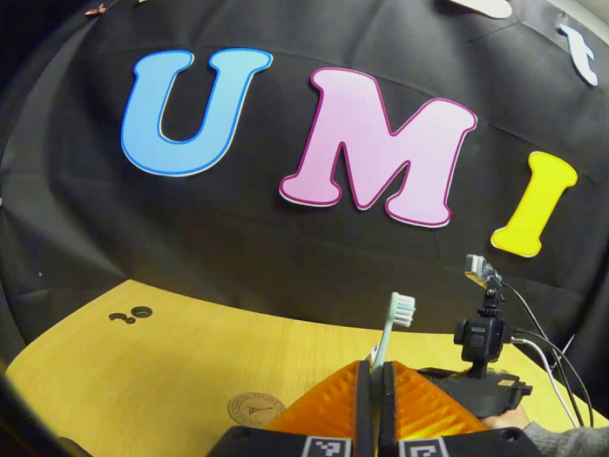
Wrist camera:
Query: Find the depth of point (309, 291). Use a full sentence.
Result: Relative to the camera, point (309, 291) sits at a depth of 24.5 in.
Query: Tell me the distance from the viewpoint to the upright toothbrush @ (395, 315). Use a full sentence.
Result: Looking through the camera, the upright toothbrush @ (395, 315) is about 6.1 in away.
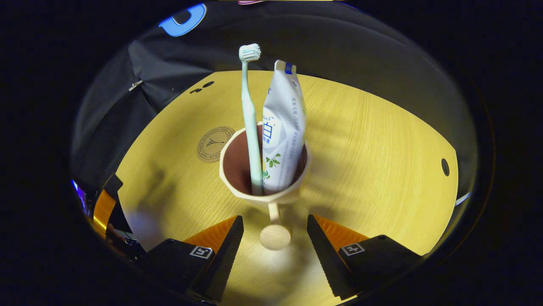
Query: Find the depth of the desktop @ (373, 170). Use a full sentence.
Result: Relative to the camera, the desktop @ (373, 170) sits at a depth of 6.7 in.
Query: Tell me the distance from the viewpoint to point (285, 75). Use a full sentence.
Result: Looking through the camera, point (285, 75) is about 2.9 in away.
